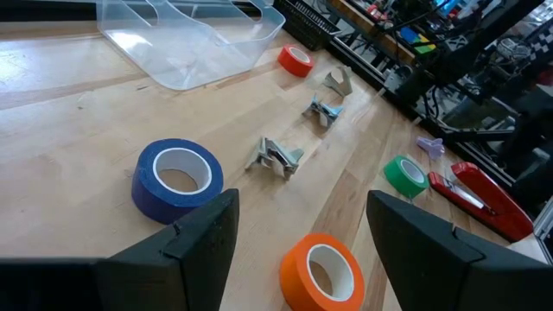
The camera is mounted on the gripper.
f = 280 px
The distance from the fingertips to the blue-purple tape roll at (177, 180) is 14.6 cm.
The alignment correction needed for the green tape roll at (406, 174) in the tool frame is 16.9 cm right and 10.0 cm down.
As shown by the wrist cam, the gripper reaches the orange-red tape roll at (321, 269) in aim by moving down.
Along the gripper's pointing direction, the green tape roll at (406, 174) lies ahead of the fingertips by 26.5 cm.
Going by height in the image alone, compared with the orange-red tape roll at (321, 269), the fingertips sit higher.
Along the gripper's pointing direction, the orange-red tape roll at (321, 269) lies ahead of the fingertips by 9.2 cm.
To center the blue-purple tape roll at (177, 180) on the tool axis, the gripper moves 9.2 cm left and 3.8 cm down.
